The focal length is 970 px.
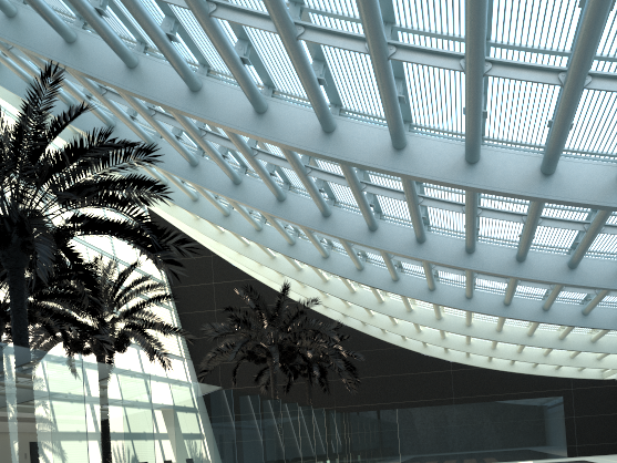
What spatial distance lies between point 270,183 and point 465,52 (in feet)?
29.7

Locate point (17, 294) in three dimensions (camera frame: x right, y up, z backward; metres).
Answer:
(-4.18, -0.89, -13.96)

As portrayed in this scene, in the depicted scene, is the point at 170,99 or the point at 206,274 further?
the point at 206,274

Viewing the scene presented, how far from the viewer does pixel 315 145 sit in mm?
13127

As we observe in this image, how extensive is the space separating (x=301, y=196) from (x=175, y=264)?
6.13 meters

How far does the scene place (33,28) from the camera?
14.1 meters

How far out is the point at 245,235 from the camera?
2576cm

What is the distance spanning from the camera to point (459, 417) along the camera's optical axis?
40.8m

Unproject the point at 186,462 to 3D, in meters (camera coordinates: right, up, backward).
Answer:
(-2.23, -4.15, -17.18)

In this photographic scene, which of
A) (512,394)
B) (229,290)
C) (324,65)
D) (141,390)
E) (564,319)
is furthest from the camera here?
(229,290)

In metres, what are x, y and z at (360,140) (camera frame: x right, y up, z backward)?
(0.68, 1.15, -13.04)

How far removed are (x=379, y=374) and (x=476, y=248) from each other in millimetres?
25203

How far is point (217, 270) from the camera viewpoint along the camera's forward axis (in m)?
45.3

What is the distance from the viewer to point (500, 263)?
60.6ft

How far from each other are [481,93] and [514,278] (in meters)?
8.78

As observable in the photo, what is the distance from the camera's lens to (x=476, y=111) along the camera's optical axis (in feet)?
35.5

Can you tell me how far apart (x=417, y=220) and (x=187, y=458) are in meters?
5.91

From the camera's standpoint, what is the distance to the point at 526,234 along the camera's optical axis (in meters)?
16.1

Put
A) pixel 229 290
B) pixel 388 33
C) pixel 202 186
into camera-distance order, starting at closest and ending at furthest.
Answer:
pixel 388 33
pixel 202 186
pixel 229 290

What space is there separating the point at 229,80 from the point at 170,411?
605 cm

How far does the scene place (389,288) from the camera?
24.9 meters

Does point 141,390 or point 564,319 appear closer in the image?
point 141,390

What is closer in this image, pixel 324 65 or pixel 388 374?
pixel 324 65
